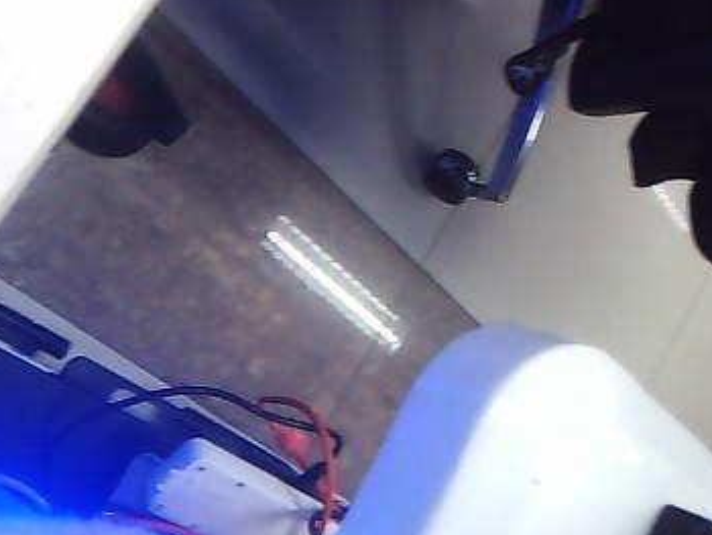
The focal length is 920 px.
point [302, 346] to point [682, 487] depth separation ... 88 cm
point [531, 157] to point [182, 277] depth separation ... 33 cm
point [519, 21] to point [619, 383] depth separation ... 105 cm
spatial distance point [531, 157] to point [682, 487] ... 112 cm
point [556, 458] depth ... 19 cm
